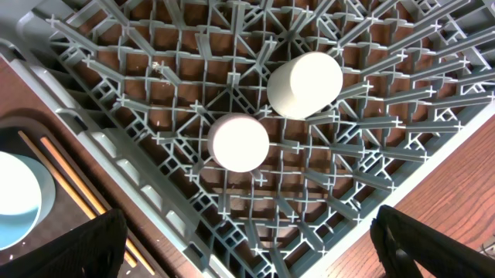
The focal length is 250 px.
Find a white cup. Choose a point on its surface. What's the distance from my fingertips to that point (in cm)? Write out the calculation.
Where the fingertips would meet: at (244, 229), depth ~ 9.5 cm
White cup: at (305, 82), depth ~ 25.7 cm
Forward = object depth - fingertip depth = 25.7 - 9.5 = 16.2 cm
Right of the fingertips ~ 6.2 cm
Down from the fingertips ~ -9.2 cm
Straight-line distance = sqrt(forward**2 + right**2 + down**2) = sqrt(16.2**2 + 6.2**2 + (-9.2)**2) = 19.6 cm
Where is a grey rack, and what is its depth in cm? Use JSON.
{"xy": [438, 58], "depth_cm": 36.3}
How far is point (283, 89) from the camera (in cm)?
27.4
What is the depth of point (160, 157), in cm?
34.6
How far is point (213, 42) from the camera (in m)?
0.35
